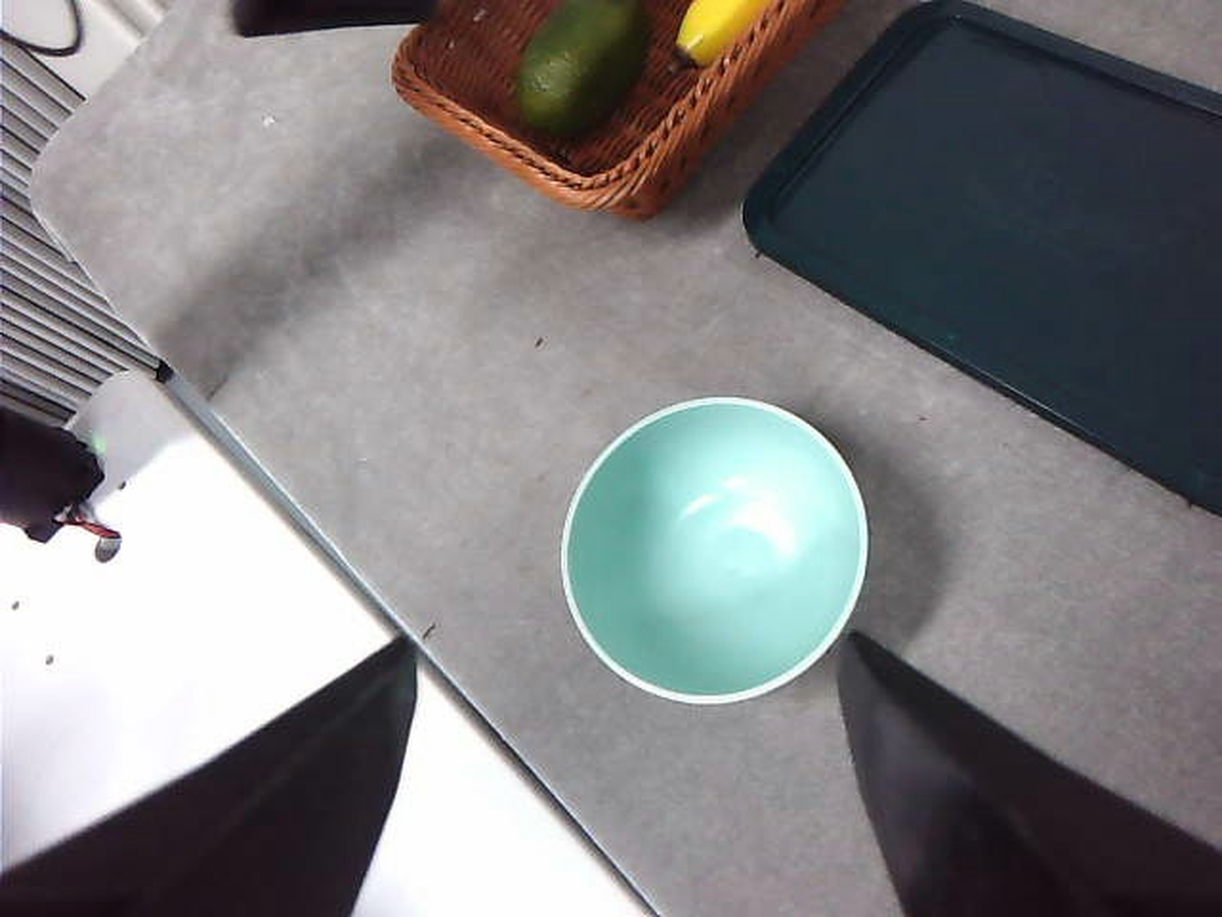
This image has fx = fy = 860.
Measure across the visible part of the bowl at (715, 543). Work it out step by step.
True size: about 12.1 cm
Edges: (714, 398), (714, 702)
Size in the image = 702 - 398 = 304 px
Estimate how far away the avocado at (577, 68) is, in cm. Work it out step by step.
True size: about 6.7 cm
Edges: (520, 68), (642, 68)
Size in the image = 642 - 520 = 122 px
Depth = focal length * true size / size in the image = 860 * 6.7 / 122 = 47.2 cm
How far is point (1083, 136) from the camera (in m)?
0.392
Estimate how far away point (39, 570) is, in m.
0.515
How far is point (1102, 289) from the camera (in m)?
0.366
